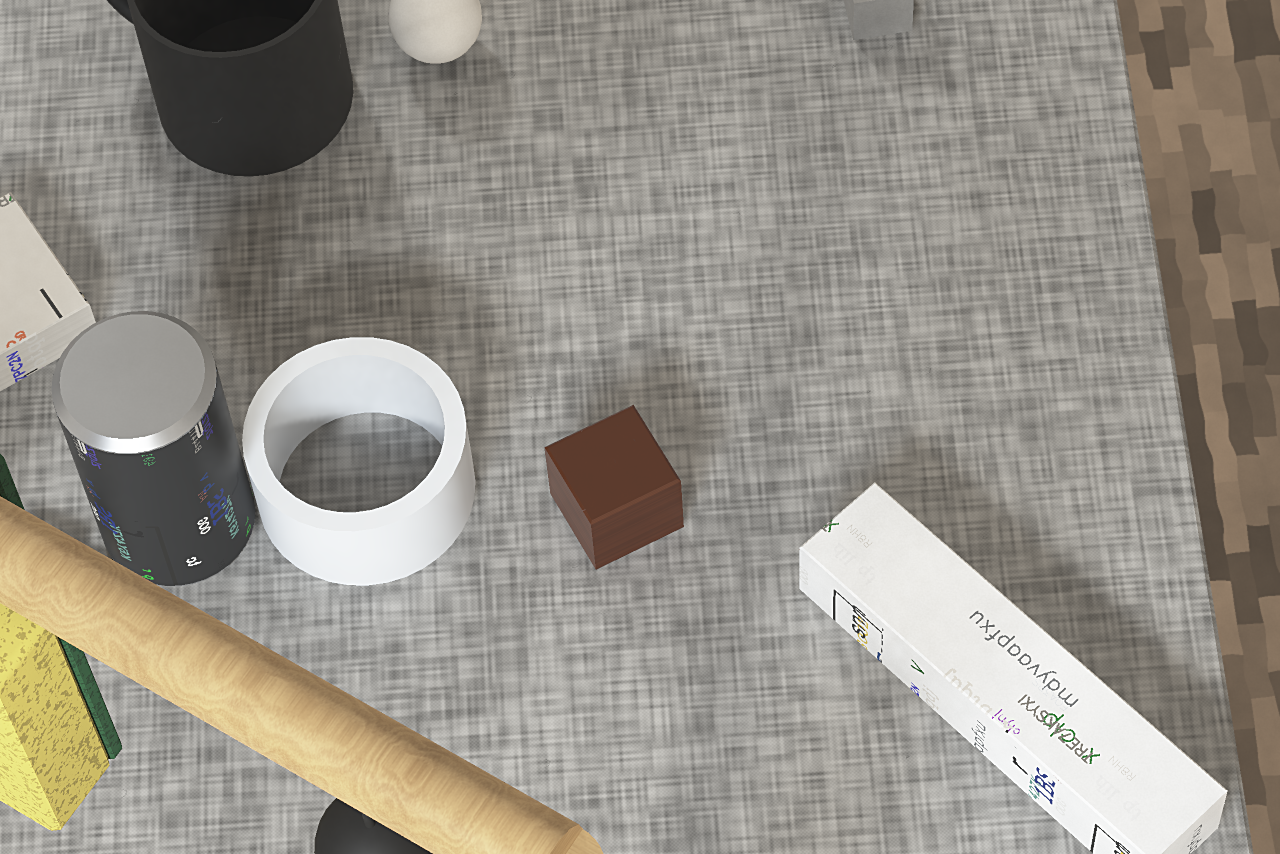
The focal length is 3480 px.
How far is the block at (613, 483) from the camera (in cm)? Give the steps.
Actual span ~ 5.6 cm
Edge pixels: (586, 427), (644, 545)
Apparent span = sqrt((644 - 586)**2 + (545 - 427)**2) = 131 px
Distance = focal length * actual span / apparent span = 3480 * 5.6 / 131 = 148.8 cm
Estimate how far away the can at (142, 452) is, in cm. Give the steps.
Actual span ~ 6.4 cm
Edge pixels: (78, 472), (232, 425)
Apparent span = sqrt((232 - 78)**2 + (472 - 425)**2) = 161 px
Distance = focal length * actual span / apparent span = 3480 * 6.4 / 161 = 138.3 cm
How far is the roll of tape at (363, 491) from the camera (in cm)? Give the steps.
Actual span ~ 10.5 cm
Edge pixels: (338, 339), (379, 583)
Apparent span = sqrt((379 - 338)**2 + (583 - 339)**2) = 247 px
Distance = focal length * actual span / apparent span = 3480 * 10.5 / 247 = 147.9 cm
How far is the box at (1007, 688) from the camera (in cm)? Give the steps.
Actual span ~ 5.5 cm
Edge pixels: (965, 737), (1052, 638)
Apparent span = sqrt((1052 - 965)**2 + (737 - 638)**2) = 132 px
Distance = focal length * actual span / apparent span = 3480 * 5.5 / 132 = 145.0 cm
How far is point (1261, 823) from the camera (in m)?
2.338
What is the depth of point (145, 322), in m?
1.394
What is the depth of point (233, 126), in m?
1.542
